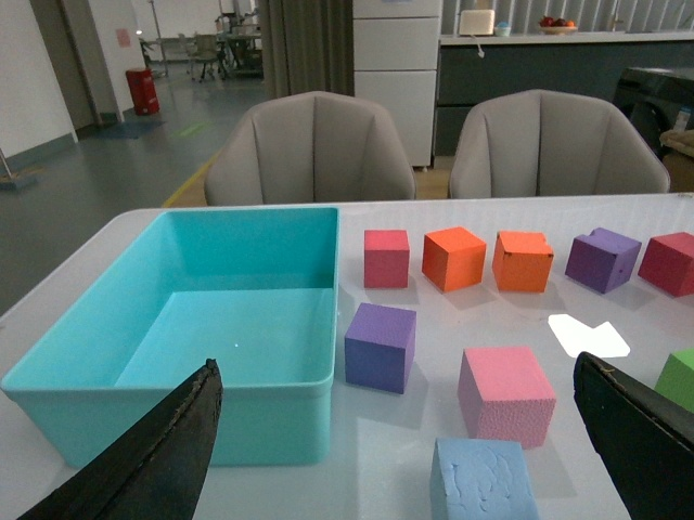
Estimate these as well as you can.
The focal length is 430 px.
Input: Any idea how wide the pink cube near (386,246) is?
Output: 5.8 cm
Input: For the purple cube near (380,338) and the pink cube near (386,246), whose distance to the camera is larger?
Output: the pink cube
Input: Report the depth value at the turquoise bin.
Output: 59.7 cm
